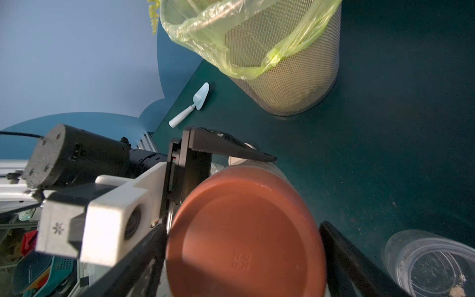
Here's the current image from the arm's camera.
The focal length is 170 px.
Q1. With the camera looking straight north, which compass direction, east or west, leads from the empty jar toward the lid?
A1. west

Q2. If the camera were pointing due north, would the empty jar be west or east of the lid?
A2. east

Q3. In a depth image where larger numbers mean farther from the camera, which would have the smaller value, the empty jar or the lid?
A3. the lid

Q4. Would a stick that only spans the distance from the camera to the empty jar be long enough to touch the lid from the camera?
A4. yes

